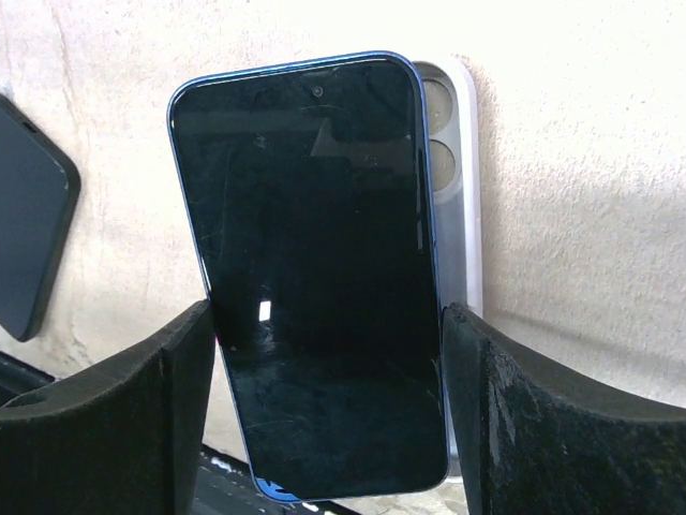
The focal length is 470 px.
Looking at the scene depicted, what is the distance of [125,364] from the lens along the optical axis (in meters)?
0.093

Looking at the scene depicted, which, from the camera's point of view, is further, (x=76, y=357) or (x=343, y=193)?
(x=76, y=357)

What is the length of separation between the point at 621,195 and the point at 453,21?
0.067 metres

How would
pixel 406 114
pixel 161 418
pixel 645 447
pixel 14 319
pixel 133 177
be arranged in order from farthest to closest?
pixel 14 319
pixel 133 177
pixel 406 114
pixel 161 418
pixel 645 447

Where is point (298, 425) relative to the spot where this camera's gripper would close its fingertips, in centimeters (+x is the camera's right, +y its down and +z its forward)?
(-1.1, 3.8, 0.5)

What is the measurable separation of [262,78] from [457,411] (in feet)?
0.345

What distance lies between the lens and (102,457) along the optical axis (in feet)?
0.239

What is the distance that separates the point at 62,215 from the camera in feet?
0.759

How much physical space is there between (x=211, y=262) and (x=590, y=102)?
11.5 cm

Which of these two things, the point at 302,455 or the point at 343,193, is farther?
the point at 302,455

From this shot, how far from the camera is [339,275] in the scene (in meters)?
0.138

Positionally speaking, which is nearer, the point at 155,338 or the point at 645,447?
the point at 645,447

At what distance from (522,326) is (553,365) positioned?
61 mm

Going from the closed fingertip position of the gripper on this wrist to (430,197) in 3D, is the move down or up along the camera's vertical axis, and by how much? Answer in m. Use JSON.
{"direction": "up", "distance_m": 0.034}

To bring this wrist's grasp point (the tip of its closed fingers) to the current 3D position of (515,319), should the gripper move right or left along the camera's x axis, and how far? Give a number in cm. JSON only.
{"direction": "right", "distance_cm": 6.1}

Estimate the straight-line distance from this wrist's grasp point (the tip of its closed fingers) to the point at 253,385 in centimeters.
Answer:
3.5

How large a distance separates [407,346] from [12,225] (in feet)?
0.767

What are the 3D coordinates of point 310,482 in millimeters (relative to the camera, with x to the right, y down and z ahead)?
(-12, 79, 162)

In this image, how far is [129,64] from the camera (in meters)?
0.187

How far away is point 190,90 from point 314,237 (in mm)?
52

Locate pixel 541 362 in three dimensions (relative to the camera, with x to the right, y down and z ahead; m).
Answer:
(0.041, 0.022, 0.096)

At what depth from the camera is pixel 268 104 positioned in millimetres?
125

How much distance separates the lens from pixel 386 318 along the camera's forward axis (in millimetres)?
141

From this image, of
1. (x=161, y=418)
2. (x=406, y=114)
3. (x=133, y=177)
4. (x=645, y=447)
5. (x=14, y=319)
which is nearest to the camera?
(x=645, y=447)

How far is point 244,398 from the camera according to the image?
0.501 ft

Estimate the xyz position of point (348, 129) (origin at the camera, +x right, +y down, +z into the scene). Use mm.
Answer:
(2, -34, 125)

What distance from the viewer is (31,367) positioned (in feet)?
1.051
